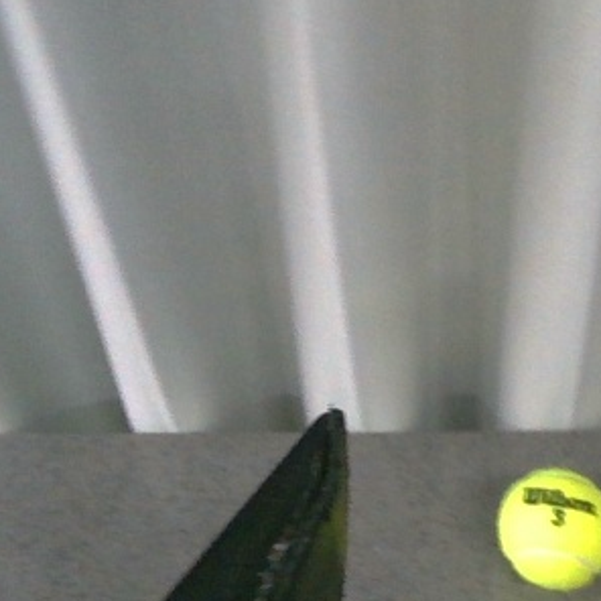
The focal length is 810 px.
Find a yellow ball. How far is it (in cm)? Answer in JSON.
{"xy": [557, 524], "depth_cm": 47.0}
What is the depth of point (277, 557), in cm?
7.3
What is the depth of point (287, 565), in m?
0.074
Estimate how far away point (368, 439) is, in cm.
60.9
